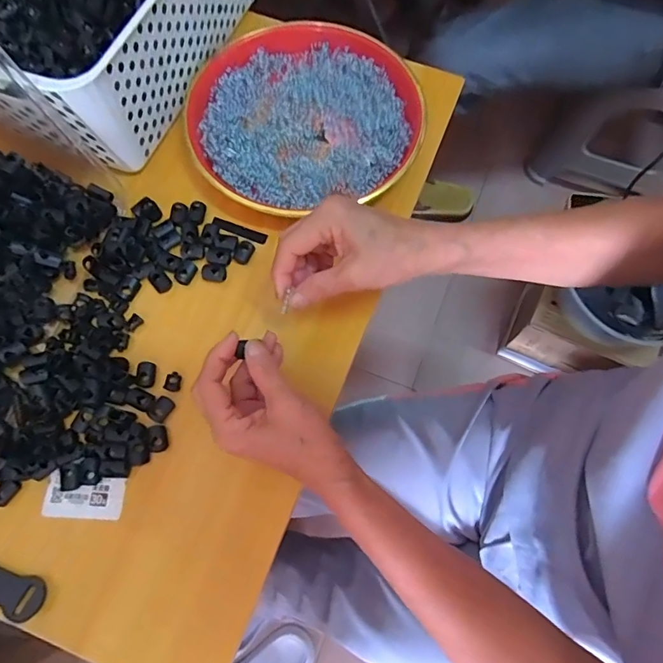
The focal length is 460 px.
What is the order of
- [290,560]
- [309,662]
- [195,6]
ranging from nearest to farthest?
1. [195,6]
2. [290,560]
3. [309,662]

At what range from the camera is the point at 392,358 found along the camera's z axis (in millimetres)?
907

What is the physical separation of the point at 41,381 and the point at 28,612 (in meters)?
0.164

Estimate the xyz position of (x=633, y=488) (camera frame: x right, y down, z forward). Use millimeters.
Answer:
(181, 94, 263)

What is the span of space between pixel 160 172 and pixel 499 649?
46.5 cm

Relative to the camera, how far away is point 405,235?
316 millimetres

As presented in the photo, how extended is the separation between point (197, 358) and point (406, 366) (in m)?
0.587

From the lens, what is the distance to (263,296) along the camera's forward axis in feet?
1.325

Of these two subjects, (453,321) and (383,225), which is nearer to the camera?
(383,225)

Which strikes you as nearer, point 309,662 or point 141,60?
point 141,60

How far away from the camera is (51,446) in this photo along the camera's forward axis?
13.74 inches

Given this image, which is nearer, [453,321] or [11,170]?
[11,170]

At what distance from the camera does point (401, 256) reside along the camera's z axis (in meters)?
0.315

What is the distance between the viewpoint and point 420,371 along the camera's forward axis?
0.913 metres

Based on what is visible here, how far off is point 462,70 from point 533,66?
0.104 metres

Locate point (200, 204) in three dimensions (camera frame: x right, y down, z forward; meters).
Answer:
(-0.119, -0.115, 0.427)

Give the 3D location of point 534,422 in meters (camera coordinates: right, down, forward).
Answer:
(0.193, 0.087, 0.424)

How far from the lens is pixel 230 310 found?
401 millimetres

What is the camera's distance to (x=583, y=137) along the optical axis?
0.893m

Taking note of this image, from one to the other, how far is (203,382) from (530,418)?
12.05 inches

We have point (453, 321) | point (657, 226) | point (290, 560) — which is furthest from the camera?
point (453, 321)

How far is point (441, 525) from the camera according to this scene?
1.538 ft

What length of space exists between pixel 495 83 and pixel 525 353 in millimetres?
449
